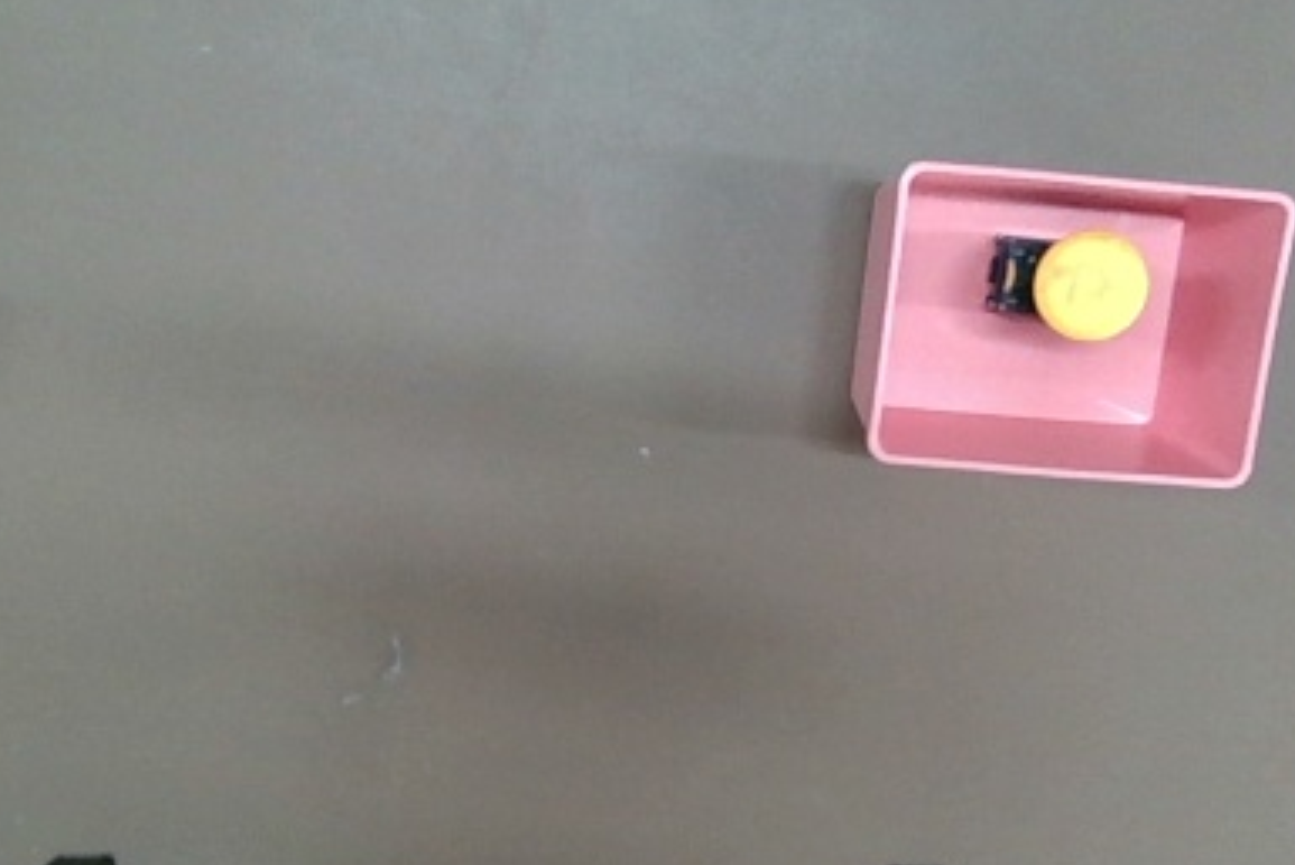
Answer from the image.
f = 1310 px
1. Across, is the yellow button bigger than 0.018 metres?
Yes.
